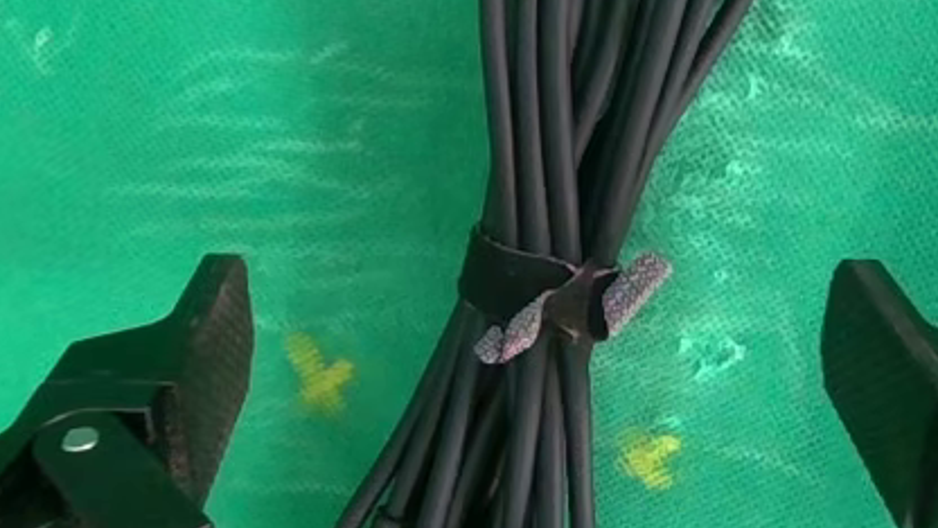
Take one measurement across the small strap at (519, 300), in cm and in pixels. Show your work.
True size: about 2.7 cm
Edges: (459, 291), (631, 318)
Apparent size = sqrt((631 - 459)^2 + (318 - 291)^2) = 174 px
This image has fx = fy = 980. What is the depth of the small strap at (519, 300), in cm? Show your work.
Distance = focal length * true size / apparent size = 980 * 2.7 / 174 = 15.2 cm
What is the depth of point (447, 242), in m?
0.17
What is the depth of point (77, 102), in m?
0.17
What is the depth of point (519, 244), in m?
0.15
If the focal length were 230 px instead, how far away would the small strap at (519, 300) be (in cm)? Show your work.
Distance = focal length * true size / apparent size = 230 * 2.7 / 174 = 3.6 cm
